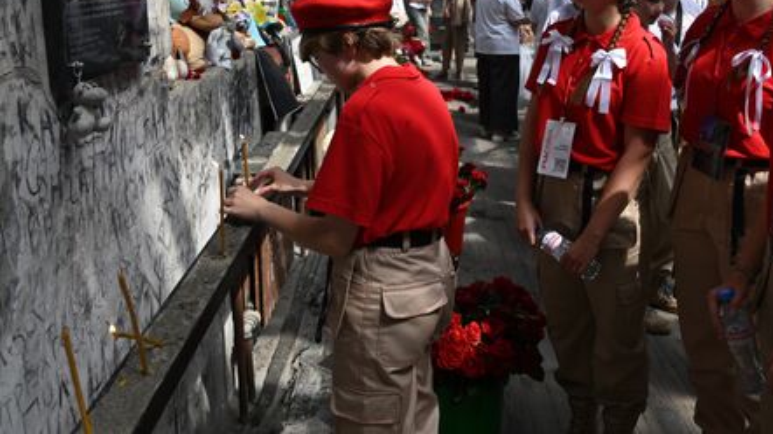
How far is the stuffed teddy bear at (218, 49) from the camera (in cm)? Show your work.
Edge pixels: (223, 25), (225, 68)
Actual size ≈ 22.8 cm
Size in the image = √((225 - 223)² + (68 - 25)²) = 43 px
Focal length ≈ 810 px
Distance from the camera = focal length × actual size / size in the image = 810 × 22.8 / 43 = 429.5 cm
